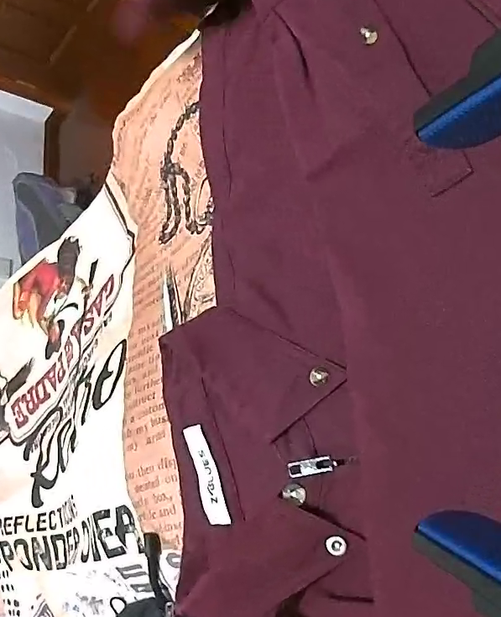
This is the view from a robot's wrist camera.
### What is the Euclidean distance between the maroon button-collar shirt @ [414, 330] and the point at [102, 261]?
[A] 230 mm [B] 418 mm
[B]

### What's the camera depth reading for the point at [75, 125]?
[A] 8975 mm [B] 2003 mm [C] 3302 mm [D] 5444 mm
[B]

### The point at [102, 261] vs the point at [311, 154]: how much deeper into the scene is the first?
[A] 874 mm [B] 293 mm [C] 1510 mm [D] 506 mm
[B]

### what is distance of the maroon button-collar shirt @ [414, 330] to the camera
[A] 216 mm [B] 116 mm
[A]

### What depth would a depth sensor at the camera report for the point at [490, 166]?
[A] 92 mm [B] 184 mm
[B]

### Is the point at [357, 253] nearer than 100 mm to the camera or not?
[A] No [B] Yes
[A]

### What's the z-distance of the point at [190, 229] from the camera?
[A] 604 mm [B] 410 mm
[B]

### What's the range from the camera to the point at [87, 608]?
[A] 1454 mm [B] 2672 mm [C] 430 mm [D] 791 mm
[C]

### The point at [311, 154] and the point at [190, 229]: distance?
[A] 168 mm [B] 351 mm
[A]

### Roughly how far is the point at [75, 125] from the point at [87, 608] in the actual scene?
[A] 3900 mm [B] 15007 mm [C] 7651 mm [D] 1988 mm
[D]

